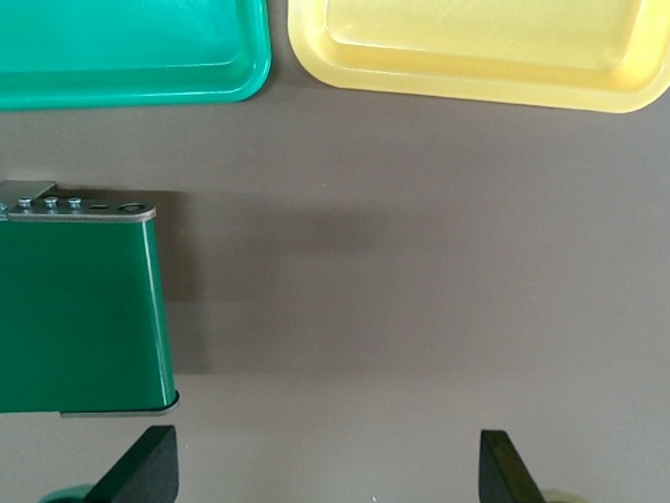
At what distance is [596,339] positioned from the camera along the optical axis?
46.6 centimetres

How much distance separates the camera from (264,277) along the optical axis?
1.387 feet

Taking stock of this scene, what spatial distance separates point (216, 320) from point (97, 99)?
0.192 metres

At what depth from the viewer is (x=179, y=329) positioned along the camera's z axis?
44.1cm

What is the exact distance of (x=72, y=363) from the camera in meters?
0.369

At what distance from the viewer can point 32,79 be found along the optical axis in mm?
344

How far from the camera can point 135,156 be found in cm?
37.6

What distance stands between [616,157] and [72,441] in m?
0.537

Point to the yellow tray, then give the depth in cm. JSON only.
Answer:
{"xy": [497, 13], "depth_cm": 34.1}

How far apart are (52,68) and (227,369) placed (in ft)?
0.877

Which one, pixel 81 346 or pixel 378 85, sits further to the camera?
pixel 81 346

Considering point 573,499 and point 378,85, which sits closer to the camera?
point 378,85

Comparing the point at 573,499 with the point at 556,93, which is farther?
the point at 573,499

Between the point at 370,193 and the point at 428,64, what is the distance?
0.103 meters

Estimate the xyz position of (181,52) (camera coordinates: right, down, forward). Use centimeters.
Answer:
(-10.1, -13.1, 34.6)

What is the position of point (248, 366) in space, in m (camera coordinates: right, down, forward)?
(-0.076, 0.102, 0.462)

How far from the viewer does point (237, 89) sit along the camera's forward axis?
33.7 centimetres

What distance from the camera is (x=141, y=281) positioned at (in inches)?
13.62
